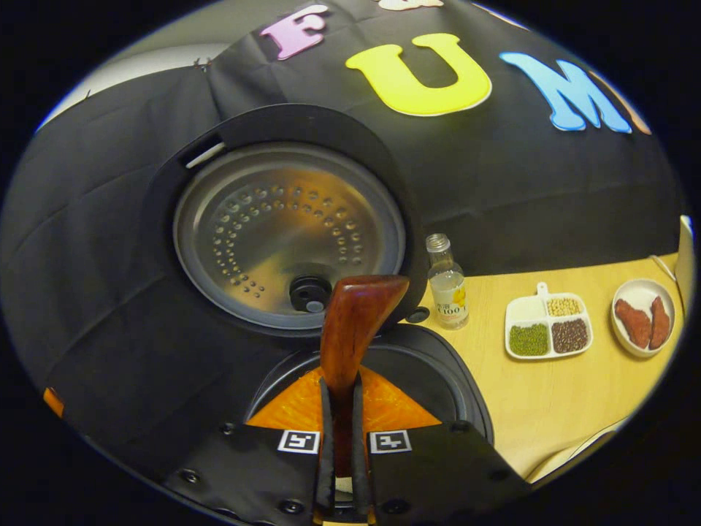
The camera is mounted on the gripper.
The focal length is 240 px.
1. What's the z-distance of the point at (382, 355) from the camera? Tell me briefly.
The distance between the lens and the point at (382, 355) is 21.6 cm.
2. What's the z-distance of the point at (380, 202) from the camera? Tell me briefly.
The distance between the lens and the point at (380, 202) is 15.8 cm.
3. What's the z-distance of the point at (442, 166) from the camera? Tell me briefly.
The distance between the lens and the point at (442, 166) is 49.6 cm.
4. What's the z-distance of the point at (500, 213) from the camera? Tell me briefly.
The distance between the lens and the point at (500, 213) is 49.6 cm.
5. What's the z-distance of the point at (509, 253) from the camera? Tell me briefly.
The distance between the lens and the point at (509, 253) is 53.4 cm.
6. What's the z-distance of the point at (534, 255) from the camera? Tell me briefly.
The distance between the lens and the point at (534, 255) is 50.1 cm.
